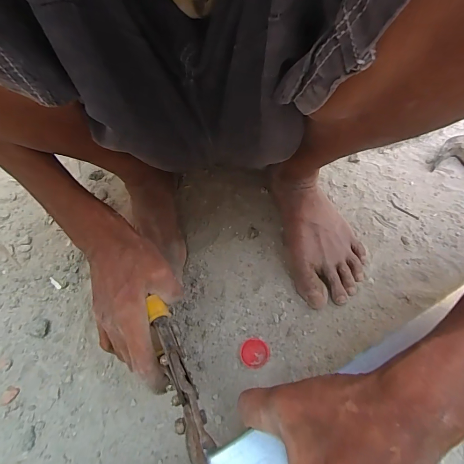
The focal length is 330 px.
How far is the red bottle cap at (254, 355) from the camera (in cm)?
36.7
